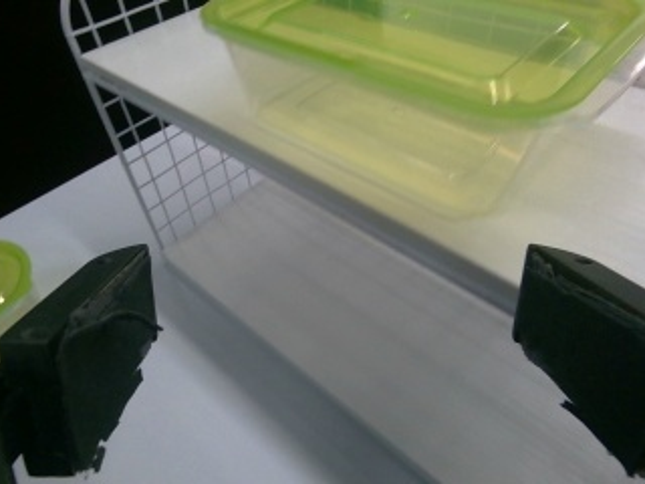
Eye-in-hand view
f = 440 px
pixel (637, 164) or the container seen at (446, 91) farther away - Pixel (637, 164).
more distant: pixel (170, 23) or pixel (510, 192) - Pixel (170, 23).
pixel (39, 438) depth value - 7 centimeters.
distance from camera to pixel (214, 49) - 27 centimeters.
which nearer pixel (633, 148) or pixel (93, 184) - Pixel (633, 148).
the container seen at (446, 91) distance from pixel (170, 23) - 26 centimeters.
